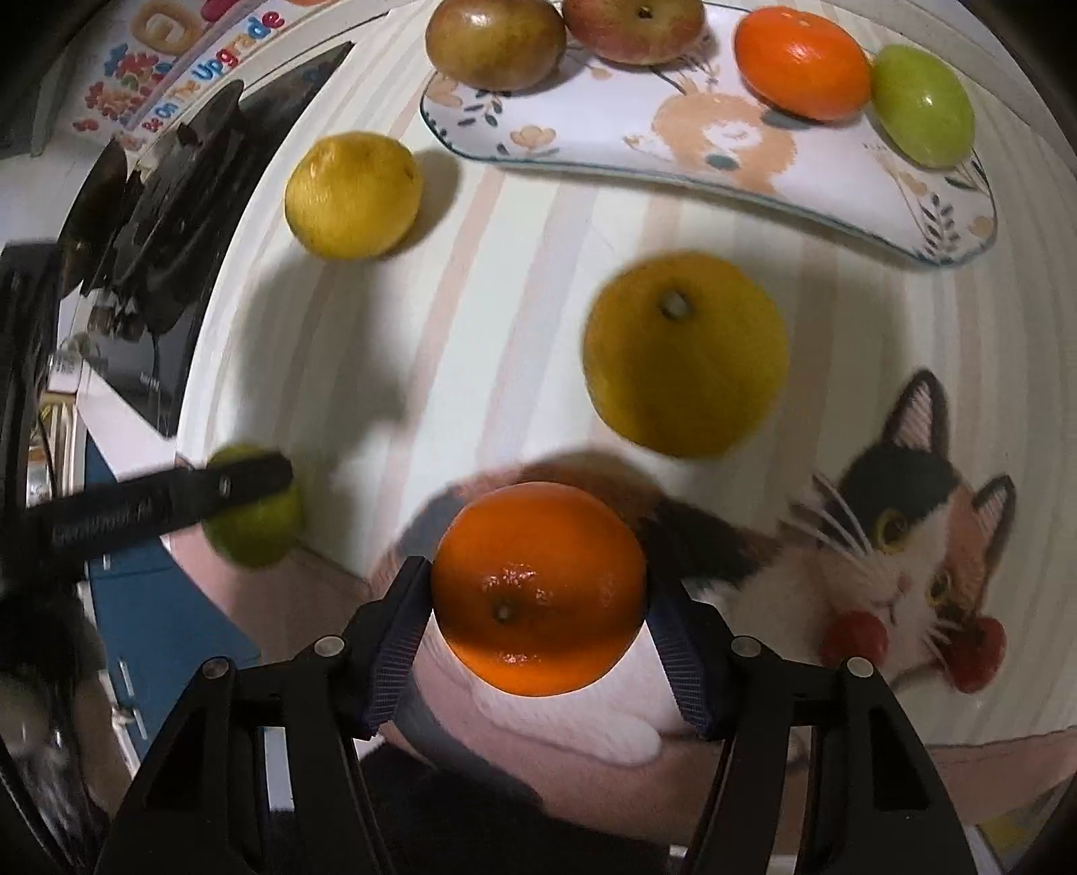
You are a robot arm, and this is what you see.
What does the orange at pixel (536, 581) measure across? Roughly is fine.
5 cm.

